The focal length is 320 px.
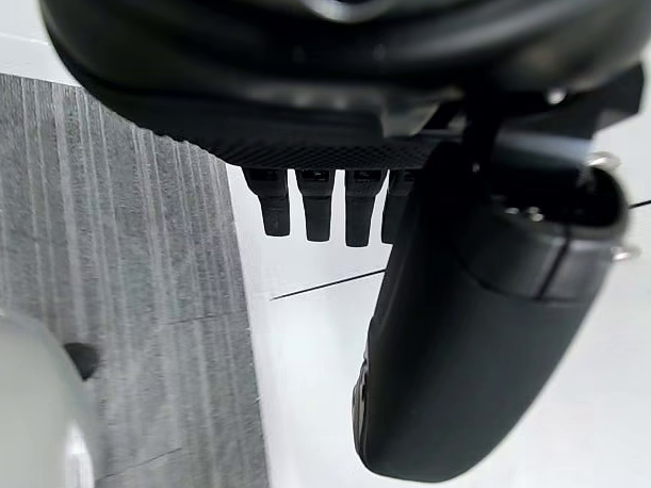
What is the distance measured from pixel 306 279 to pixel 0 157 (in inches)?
19.91

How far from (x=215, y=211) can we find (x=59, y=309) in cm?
30.7

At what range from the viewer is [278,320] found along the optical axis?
0.575 meters

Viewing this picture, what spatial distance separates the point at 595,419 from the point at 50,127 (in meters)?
0.802

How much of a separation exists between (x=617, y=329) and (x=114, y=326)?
0.644 m

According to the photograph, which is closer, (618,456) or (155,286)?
(618,456)

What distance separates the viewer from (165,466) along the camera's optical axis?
20.61 inches

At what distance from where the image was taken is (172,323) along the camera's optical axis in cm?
58.2

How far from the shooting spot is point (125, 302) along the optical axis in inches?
21.65

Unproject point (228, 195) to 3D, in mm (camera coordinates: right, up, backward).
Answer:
(-208, 105, -702)

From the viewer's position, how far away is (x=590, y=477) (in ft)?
0.730

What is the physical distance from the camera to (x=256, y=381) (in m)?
0.640

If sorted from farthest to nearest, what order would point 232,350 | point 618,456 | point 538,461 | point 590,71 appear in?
1. point 232,350
2. point 538,461
3. point 618,456
4. point 590,71

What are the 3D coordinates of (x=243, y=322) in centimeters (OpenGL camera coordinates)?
(-16.9, -16.1, -65.4)

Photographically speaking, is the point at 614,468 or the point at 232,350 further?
the point at 232,350

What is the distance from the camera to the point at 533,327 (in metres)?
0.049

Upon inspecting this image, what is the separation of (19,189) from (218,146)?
2.078 ft

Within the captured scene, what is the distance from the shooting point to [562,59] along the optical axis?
1.67 inches

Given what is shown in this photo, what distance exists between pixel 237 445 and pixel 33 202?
1.765ft

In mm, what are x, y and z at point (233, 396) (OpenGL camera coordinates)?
(-178, -297, -610)

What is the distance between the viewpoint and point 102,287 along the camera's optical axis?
0.538 m

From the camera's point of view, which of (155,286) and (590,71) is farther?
(155,286)

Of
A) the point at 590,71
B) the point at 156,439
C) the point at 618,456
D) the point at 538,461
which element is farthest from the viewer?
the point at 156,439
